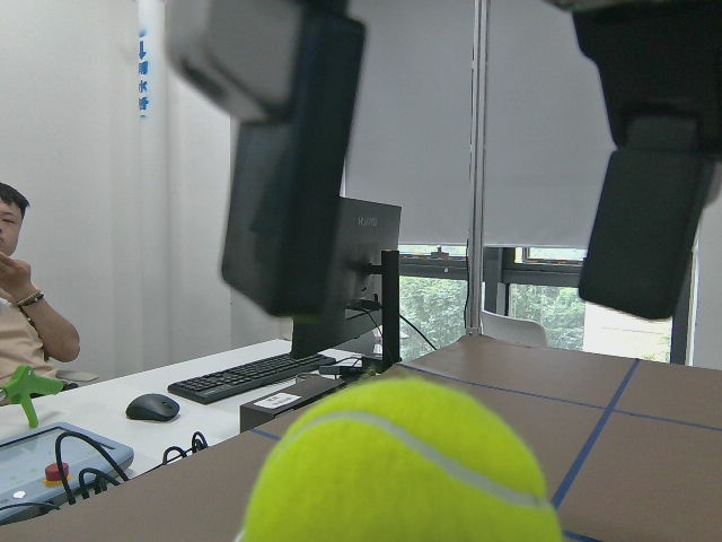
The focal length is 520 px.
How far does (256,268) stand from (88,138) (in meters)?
2.690

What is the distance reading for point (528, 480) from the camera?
0.136 metres

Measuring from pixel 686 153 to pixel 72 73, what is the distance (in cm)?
279.1

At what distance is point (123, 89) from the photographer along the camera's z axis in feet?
8.260

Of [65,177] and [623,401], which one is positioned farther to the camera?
[65,177]

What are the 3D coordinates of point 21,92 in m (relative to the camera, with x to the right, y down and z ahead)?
(-1.440, -0.769, 2.212)

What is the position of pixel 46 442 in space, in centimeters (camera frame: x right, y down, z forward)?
(-51.4, 27.6, 85.4)

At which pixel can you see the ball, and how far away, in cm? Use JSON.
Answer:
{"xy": [402, 464], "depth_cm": 13.0}

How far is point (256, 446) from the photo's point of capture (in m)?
0.672

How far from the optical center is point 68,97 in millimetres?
2367

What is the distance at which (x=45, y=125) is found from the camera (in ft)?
7.544

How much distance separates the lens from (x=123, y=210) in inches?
100.76

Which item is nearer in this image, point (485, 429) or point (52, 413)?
point (485, 429)

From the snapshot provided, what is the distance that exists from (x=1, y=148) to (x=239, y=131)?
2516mm

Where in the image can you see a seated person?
(23, 293)

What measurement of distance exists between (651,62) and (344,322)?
1048 millimetres

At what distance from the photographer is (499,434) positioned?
14.2 cm

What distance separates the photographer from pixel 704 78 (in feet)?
0.382

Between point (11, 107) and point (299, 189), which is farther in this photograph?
point (11, 107)
